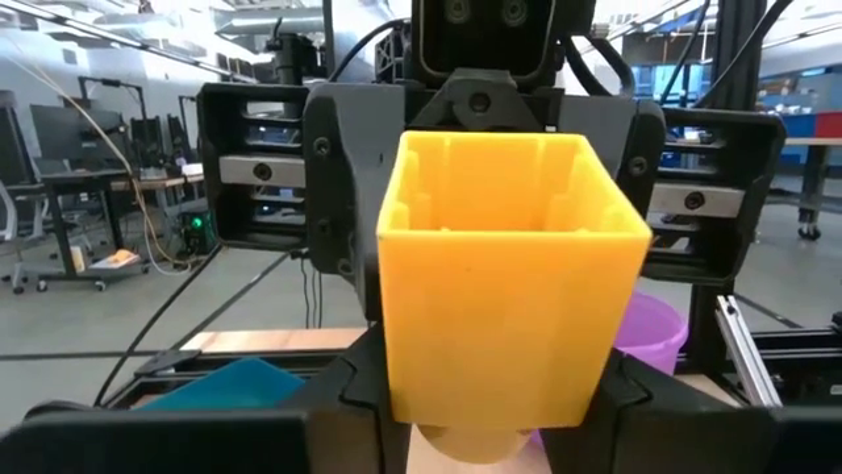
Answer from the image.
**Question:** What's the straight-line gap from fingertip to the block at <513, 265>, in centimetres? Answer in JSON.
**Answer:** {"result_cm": 6.1}

